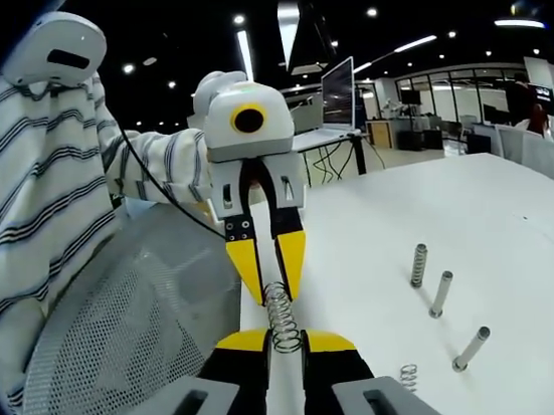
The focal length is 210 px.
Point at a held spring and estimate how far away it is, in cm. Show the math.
Pixel: (282, 316)
Edges: (268, 320), (292, 316)
Apparent span = √((292 − 268)² + (320 − 316)²) = 24 px
Real span ≈ 1.5 cm
Depth = focal length × real span / apparent span = 210 × 1.5 / 24 = 13.1 cm
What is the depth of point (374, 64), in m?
4.157
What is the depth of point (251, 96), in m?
0.132
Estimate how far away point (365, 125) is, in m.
4.787
